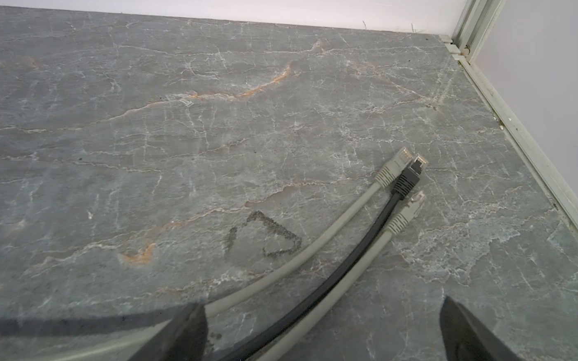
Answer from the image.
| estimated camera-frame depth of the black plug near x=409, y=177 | 0.20 m |
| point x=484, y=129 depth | 0.25 m |
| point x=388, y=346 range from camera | 0.15 m |
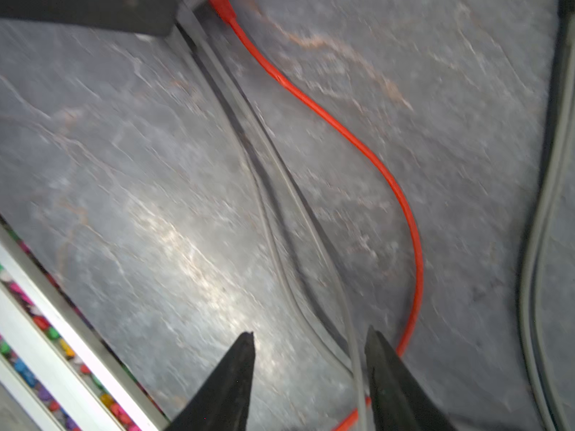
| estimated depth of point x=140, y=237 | 0.20 m |
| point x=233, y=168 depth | 0.20 m |
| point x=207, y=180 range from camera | 0.20 m |
